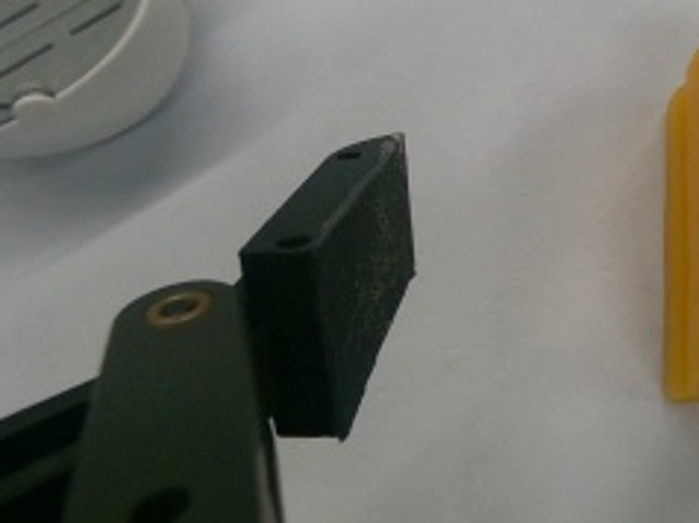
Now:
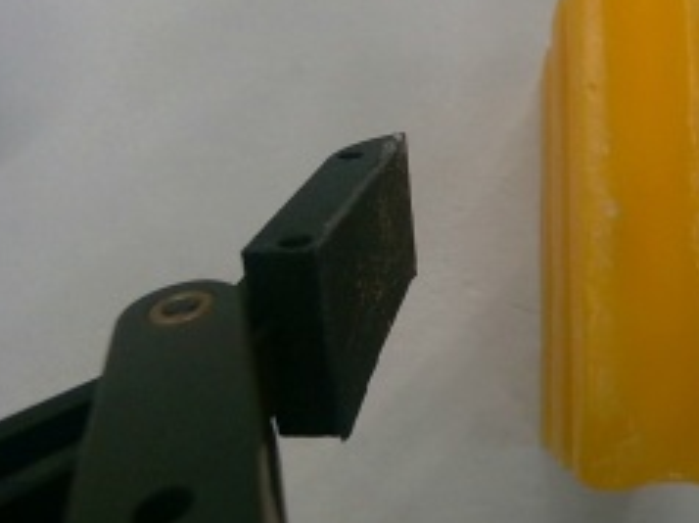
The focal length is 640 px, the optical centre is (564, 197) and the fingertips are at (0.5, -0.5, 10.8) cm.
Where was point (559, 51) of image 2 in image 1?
out of view
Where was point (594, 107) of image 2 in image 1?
out of view
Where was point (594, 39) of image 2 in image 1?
out of view
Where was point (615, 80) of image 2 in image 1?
out of view
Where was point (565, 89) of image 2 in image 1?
out of view
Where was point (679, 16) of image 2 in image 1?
out of view
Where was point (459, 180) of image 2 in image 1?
[599, 186]
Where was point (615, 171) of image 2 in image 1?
out of view
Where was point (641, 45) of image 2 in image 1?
out of view
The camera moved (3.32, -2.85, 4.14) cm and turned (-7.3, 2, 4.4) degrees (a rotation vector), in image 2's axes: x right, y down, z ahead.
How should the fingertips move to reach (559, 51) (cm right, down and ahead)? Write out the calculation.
Match in image 1: out of view, so can't triangulate
Depth by eye ≈ 14.6 cm
Right of the camera = (x - centre x) * depth / focal length = (559 - 564) * 14.6 / 640 = -0.1 cm
Down from the camera = (y - centre y) * depth / focal length = (51 - 197) * 14.6 / 640 = -3.3 cm
From the fingertips = (right, down, depth) - fingertips = (-0.1, -3.3, 14.6) - (0.5, -0.5, 10.8) = (-0.6, -2.8, 3.8) cm
Between the fingers? no
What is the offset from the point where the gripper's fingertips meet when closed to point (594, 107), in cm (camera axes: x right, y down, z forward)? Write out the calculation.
Match in image 1: out of view, so can't triangulate
Depth by eye ≈ 11.7 cm
Right of the camera = (x - centre x) * depth / focal length = (594 - 564) * 11.7 / 640 = 0.5 cm
Down from the camera = (y - centre y) * depth / focal length = (107 - 197) * 11.7 / 640 = -1.6 cm
From the fingertips = (right, down, depth) - fingertips = (0.5, -1.6, 11.7) - (0.5, -0.5, 10.8) = (0.0, -1.1, 0.9) cm
Between the fingers? maybe
